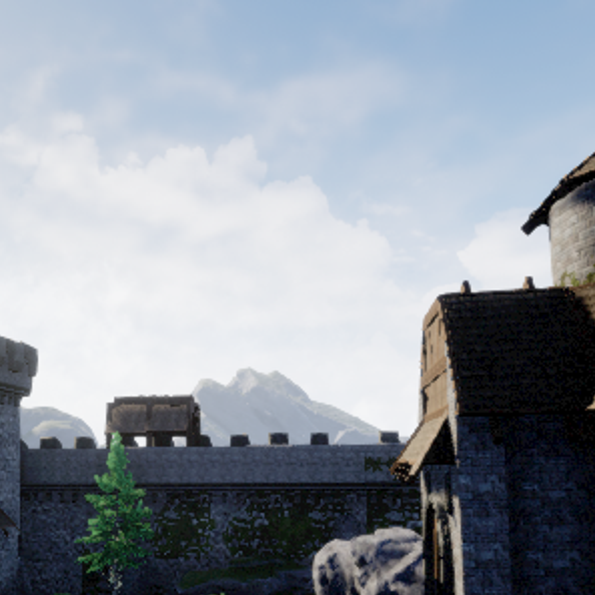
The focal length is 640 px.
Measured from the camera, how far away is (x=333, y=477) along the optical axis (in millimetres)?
41917

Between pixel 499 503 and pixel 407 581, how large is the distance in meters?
7.62

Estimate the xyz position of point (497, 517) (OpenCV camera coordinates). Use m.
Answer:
(4.36, 4.99, 14.32)

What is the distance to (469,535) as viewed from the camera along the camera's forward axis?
14228 millimetres

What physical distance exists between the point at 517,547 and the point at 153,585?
33769 millimetres

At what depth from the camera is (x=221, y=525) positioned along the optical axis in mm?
41859

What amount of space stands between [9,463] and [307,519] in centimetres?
2004

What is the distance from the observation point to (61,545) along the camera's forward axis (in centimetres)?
4192

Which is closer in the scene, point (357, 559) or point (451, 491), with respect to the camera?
point (451, 491)

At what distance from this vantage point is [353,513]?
1643 inches

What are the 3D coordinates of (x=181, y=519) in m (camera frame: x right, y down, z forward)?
(-8.10, 15.68, 42.07)

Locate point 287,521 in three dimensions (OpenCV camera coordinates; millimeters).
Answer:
(-720, 15400, 41753)

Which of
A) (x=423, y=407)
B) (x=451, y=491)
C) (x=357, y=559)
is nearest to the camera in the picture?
(x=451, y=491)

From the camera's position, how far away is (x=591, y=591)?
552 inches

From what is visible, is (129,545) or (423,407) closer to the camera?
(423,407)

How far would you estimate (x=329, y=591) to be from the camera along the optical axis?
72.8 ft

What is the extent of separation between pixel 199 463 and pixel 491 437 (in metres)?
31.1

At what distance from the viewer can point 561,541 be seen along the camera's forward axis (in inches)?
563

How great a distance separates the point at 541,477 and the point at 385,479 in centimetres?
2823

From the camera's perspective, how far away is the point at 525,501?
1457 cm

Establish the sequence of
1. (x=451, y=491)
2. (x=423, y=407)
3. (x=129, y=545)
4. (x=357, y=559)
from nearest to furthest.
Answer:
(x=451, y=491), (x=423, y=407), (x=357, y=559), (x=129, y=545)

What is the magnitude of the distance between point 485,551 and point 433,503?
2.69 meters
